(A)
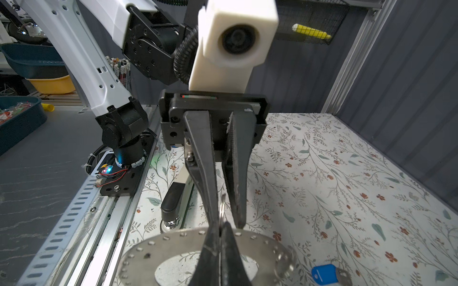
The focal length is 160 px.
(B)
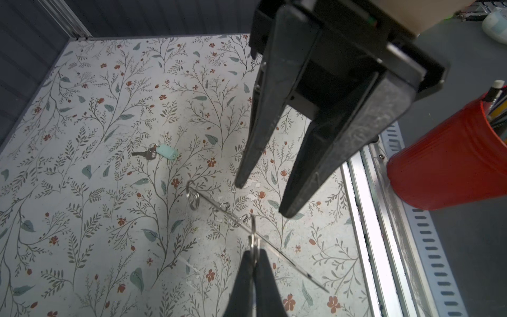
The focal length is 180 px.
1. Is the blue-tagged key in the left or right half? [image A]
right
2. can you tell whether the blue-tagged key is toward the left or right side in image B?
left
